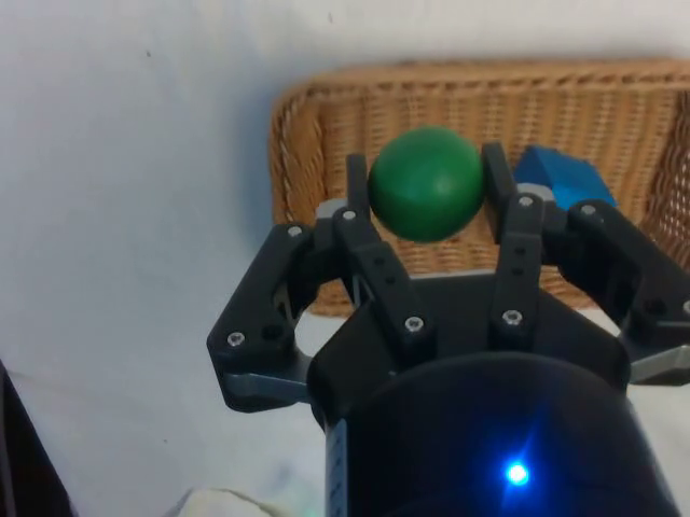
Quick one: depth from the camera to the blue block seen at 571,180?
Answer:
41.9 cm.
